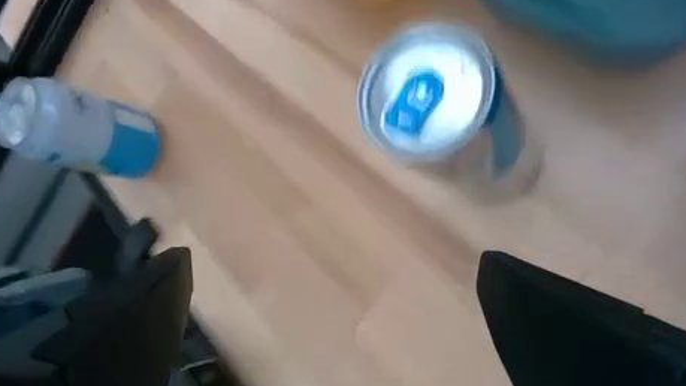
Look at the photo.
[request] Tell me the along-axis distance from the gripper's tips to the blue-tabbed soda can located at column 62, row 126.
[reply] 25.6 cm.
[request] Please estimate how far the blue-and-silver soda can located at column 441, row 118 lies ahead of the gripper tips along its pointing axis.
[reply] 7.5 cm.
[request] To center the blue-and-silver soda can located at column 441, row 118 on the gripper's axis, what sideways and vertical motion is required?
[reply] Right 4.3 cm, up 1.6 cm.
[request] Relative to my fingertips, how far to the side is the blue-tabbed soda can located at column 62, row 126?
[reply] Left 18.2 cm.
